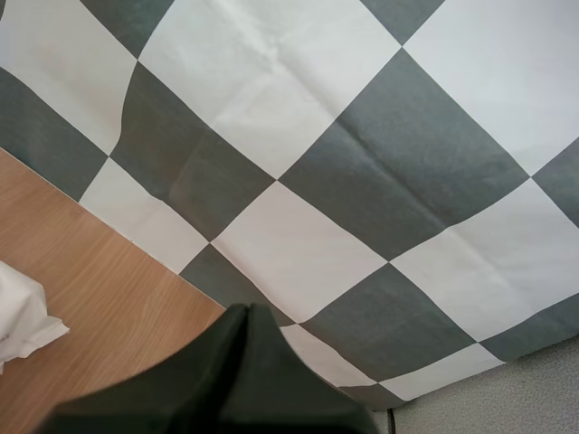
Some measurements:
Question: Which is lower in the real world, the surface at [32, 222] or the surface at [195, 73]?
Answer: the surface at [32, 222]

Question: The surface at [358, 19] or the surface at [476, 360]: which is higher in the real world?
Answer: the surface at [358, 19]

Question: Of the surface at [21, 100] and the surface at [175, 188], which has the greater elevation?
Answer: the surface at [175, 188]

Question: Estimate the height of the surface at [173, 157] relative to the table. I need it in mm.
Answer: 163 millimeters

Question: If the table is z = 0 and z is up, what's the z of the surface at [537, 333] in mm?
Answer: 303 millimeters

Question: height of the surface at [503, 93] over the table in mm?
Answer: 418 millimeters

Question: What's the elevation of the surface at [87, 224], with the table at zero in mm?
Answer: 0 millimeters

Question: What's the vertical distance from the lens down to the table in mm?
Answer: 392 millimeters

